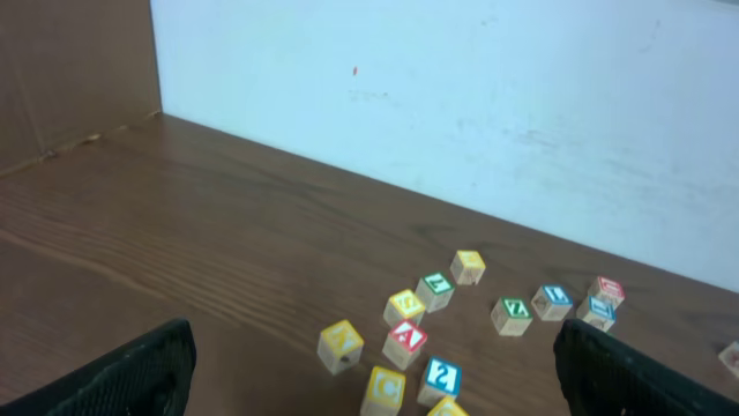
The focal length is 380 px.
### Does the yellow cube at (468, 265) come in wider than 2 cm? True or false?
true

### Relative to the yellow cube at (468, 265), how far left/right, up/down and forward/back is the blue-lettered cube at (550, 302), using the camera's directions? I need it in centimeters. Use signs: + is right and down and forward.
[+9.2, +4.1, -2.1]

